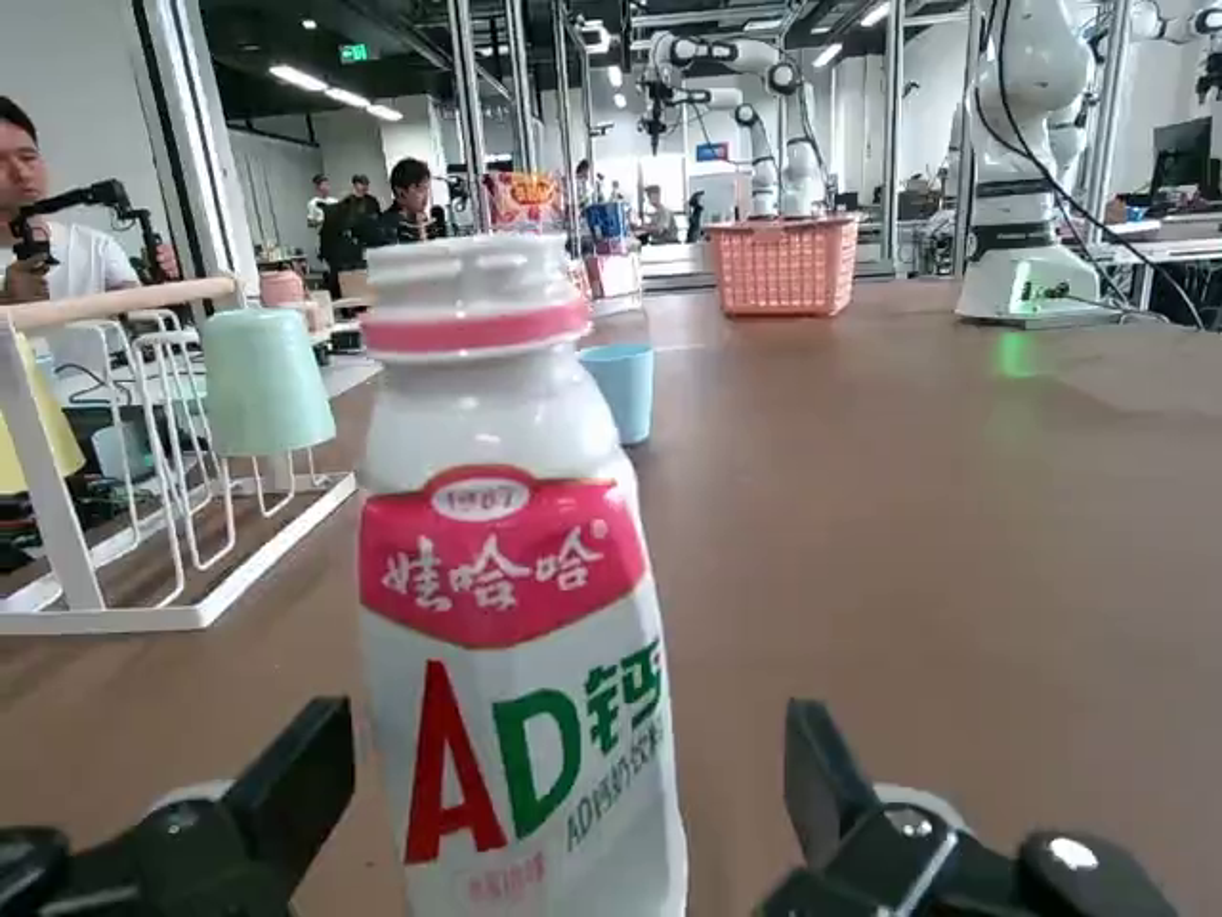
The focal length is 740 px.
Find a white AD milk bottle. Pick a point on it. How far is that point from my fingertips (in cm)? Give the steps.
Where the fingertips would meet: at (575, 709), depth: about 15.6 cm
White AD milk bottle: at (520, 610), depth: about 11.2 cm
Ahead = object depth - fingertip depth = 11.2 - 15.6 = -4.4 cm
Right of the fingertips: about -0.6 cm
Down from the fingertips: about -2.9 cm
Distance = sqrt(ahead^2 + right^2 + down^2) = sqrt((-4.4)^2 + (-0.6)^2 + (-2.9)^2) = 5.3 cm
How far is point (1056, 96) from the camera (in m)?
0.996
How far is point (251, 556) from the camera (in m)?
0.499
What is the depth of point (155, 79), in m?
0.640
